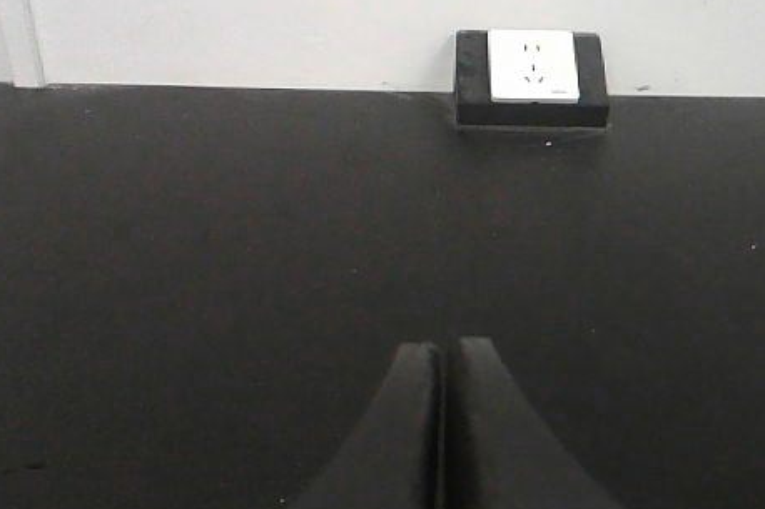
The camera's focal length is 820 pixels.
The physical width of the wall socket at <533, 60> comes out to 8.4 cm.
